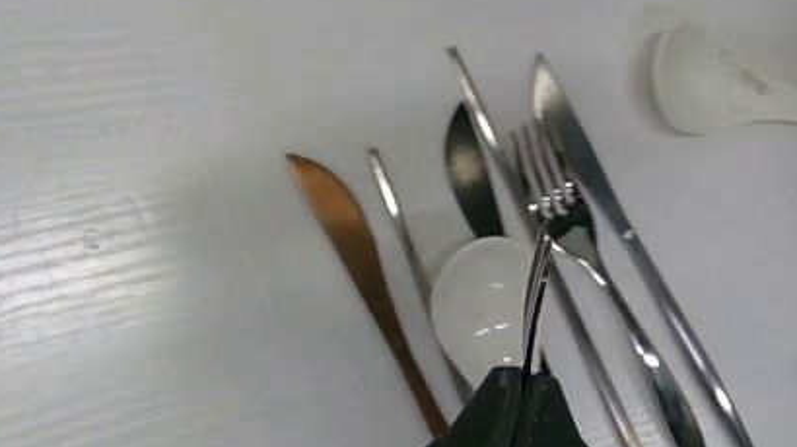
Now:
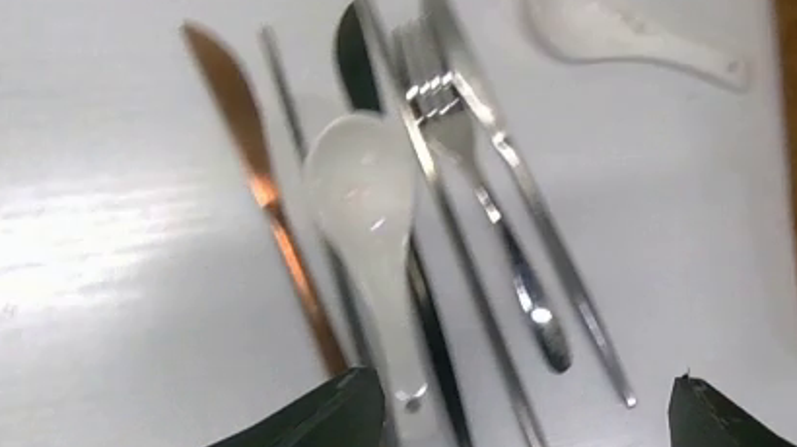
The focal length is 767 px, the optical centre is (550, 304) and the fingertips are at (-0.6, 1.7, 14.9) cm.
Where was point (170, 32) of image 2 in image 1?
[273, 164]
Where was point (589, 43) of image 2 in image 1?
[711, 113]
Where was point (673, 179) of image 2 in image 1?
out of view
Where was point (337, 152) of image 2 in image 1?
[464, 280]
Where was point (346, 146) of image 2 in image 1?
[473, 273]
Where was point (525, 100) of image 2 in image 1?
[648, 180]
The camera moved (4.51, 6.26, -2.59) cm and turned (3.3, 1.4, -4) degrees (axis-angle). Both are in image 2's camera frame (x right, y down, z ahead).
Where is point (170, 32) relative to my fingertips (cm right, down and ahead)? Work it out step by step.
Same point in image 1: (273, 164)
Lens distortion: small
With the camera's turn undone = (273, 164) rotated by (-3.3, -1.4, 4) degrees = (263, 189)
Parallax in y = 189 − 32 = 157 px
Pixels from centre = 189 − 304 = -115 px
Depth = (focal length × move down − pixels from centre × move ahead) ÷ parallax = (767 × 6.26 − (-115) × (-2.59)) ÷ 157 = (4801.42 − 297.85) ÷ 157 = 4503.57 ÷ 157 = 28.7 cm
Right of the camera ≈ -14.4 cm
Down from the camera ≈ -10.3 cm
Offset = (right, down, depth) − fingertips = (-14.4, -10.3, 28.7) − (-0.6, 1.7, 14.9) = (-13.8, -12.0, 13.8) cm
Between the fingers? no
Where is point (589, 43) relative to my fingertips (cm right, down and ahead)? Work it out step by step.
Same point in image 1: (711, 113)
Lens distortion: small
With the camera's turn undone = (711, 113) rotated by (-3.3, -1.4, 4) degrees = (701, 171)
Parallax in y = 171 − 43 = 128 px
Pixels from centre = 171 − 304 = -133 px
Depth = (focal length × move down − pixels from centre × move ahead) ÷ parallax = (767 × 6.26 − (-133) × (-2.59)) ÷ 128 = (4801.42 − 344.47) ÷ 128 = 4456.95 ÷ 128 = 34.8 cm
Right of the camera = (x − centre x) × depth ÷ focal length = (589 − 550) × 34.8 ÷ 767 = 1.8 cm
Down from the camera = (y − centre y) × depth ÷ focal length = (43 − 304) × 34.8 ÷ 767 = -11.8 cm
Offset = (right, down, depth) − fingertips = (1.8, -11.8, 34.8) − (-0.6, 1.7, 14.9) = (2.4, -13.5, 19.9) cm
Between the fingers? no
